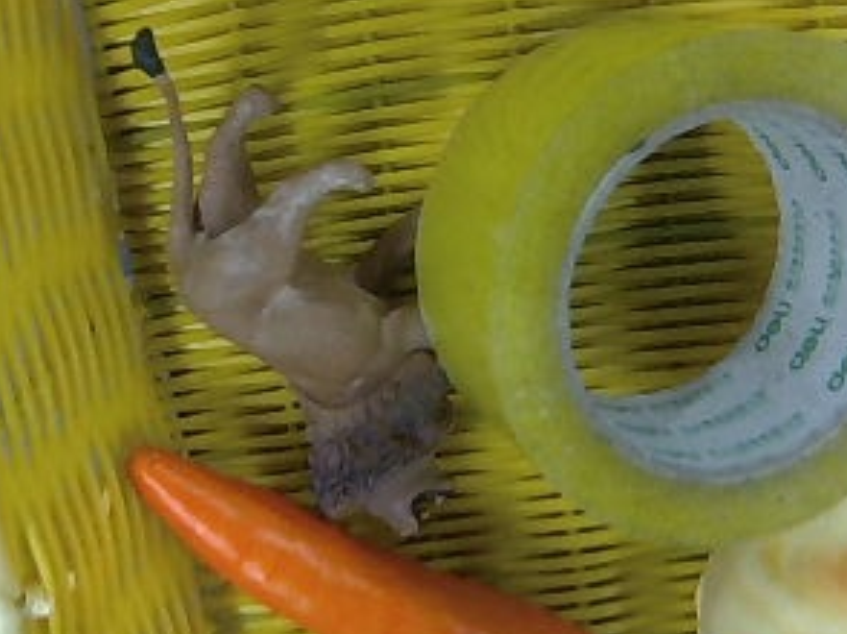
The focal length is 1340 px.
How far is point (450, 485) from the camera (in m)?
0.33
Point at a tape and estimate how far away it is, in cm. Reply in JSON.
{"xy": [730, 453], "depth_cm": 28.8}
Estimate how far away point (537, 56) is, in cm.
30.1
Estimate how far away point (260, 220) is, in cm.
30.3
